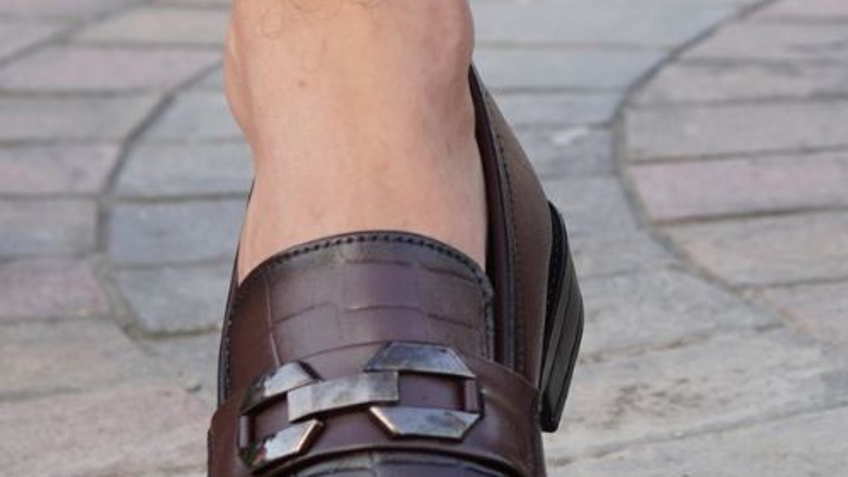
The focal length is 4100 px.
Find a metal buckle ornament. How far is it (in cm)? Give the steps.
Location: (355, 397)
Edge pixels: (237, 421), (477, 382)
Size in pixels = sqrt((477 - 237)^2 + (421 - 382)^2) = 243 px
Actual size: about 6.3 cm
Depth = focal length * actual size / size in pixels = 4100 * 6.3 / 243 = 106.3 cm
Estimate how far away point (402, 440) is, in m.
1.056
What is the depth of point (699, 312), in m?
1.529
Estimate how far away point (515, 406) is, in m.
1.084
